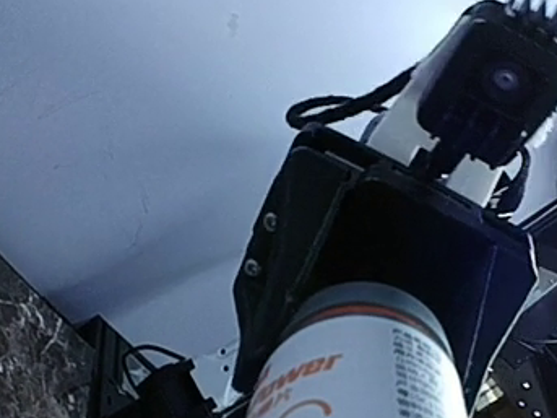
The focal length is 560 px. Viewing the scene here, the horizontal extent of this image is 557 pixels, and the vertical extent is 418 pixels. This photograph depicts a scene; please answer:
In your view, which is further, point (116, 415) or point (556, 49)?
point (116, 415)

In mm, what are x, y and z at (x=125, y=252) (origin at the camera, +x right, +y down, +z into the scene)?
(-211, 58, 750)

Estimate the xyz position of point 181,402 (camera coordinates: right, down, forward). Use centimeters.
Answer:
(-10.4, 19.9, 55.4)

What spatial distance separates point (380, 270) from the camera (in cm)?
19.8

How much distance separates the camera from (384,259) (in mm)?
197

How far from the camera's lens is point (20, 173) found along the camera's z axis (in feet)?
2.201

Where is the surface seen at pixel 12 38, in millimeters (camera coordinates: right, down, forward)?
(-321, -209, 603)

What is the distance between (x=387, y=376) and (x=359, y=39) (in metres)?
0.646

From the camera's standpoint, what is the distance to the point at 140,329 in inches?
31.83

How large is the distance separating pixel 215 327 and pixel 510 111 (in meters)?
0.727

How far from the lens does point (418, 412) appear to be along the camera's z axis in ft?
0.293

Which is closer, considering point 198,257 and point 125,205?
point 125,205

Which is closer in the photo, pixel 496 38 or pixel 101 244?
pixel 496 38

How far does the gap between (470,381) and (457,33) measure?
0.331 feet

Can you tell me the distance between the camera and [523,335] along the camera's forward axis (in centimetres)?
76.2

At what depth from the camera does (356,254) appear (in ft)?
0.652

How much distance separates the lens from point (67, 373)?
0.619 m

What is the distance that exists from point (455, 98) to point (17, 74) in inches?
23.91

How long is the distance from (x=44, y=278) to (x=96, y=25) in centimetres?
35.2

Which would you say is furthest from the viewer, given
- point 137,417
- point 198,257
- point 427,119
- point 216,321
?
point 216,321

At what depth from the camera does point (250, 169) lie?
737 millimetres

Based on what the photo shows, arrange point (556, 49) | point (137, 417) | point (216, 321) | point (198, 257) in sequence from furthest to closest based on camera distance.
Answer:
point (216, 321), point (198, 257), point (137, 417), point (556, 49)

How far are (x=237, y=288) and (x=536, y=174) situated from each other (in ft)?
2.481
